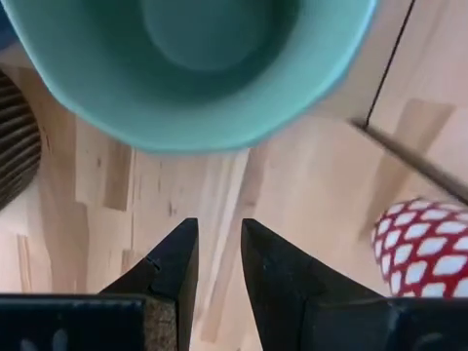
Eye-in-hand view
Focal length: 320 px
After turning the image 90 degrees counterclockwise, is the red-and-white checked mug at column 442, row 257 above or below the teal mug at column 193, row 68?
above
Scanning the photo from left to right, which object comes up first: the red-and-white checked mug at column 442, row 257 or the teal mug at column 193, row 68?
the teal mug
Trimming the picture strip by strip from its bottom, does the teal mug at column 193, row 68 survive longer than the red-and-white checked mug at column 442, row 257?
yes
